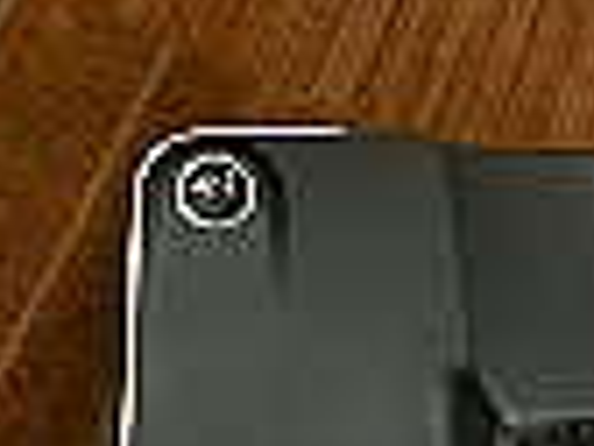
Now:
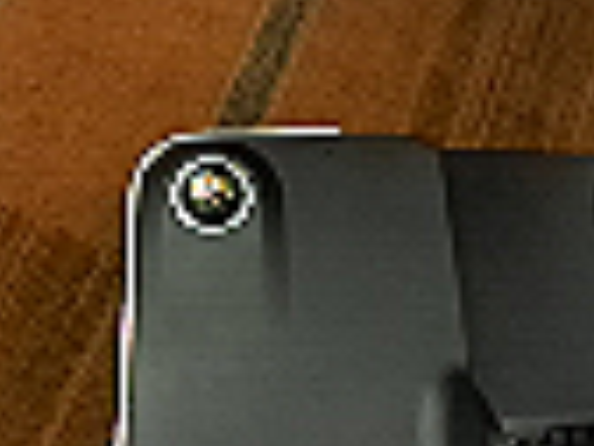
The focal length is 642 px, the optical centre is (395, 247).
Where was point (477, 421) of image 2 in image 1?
[484, 420]
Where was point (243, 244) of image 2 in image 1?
[247, 240]
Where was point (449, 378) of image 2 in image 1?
[452, 375]
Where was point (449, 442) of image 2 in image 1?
[452, 439]
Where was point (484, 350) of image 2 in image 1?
[487, 347]
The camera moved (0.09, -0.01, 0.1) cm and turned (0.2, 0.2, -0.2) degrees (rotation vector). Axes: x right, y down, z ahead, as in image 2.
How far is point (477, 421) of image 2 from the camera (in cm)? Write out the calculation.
Same point in image 1: (484, 420)
Lens distortion: small
With the camera's turn undone = (484, 420) rotated by (-0.2, -0.2, 0.2) degrees = (481, 423)
Disparity in x = 481 - 477 = 4 px, too small to triangulate
Depth ≈ 43.2 cm
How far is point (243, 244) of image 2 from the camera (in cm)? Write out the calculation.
Same point in image 1: (247, 240)
Lens distortion: small
With the camera's turn undone = (247, 240) rotated by (-0.2, -0.2, 0.2) degrees = (245, 242)
Disparity in x = 245 - 243 = 2 px, too small to triangulate
Depth ≈ 43.7 cm
